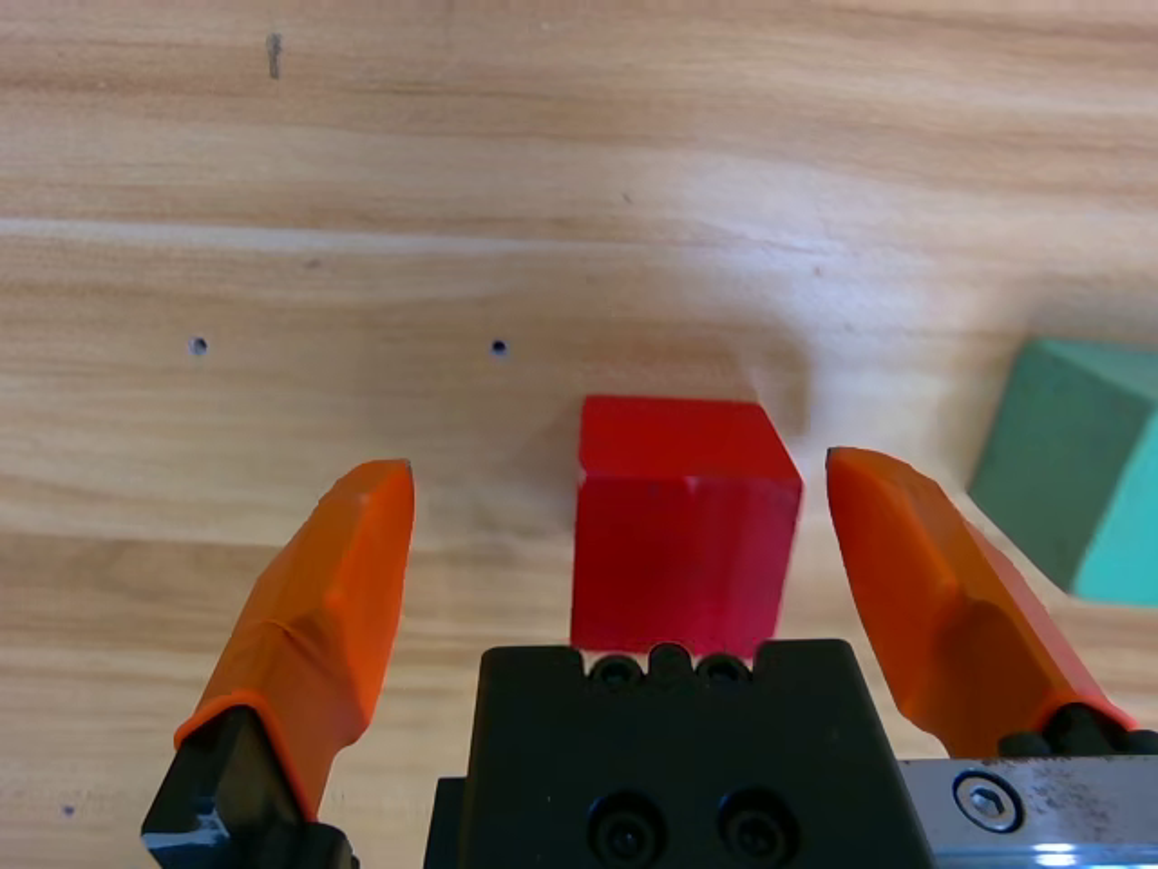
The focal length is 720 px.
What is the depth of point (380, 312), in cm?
15.5
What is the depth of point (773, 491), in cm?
12.4
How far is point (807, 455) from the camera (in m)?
0.166
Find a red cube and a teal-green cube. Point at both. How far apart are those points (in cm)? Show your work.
Red cube: pixel (690, 489), depth ≈ 12.4 cm
Teal-green cube: pixel (1068, 471), depth ≈ 13.6 cm
Difference in the image plane ≈ 7.5 cm
Depth difference = 13.6 - 12.4 = 1.2 cm
Distance = sqrt(difference in the image plane^2 + depth difference^2) = sqrt(7.5^2 + 1.2^2) = 7.6 cm
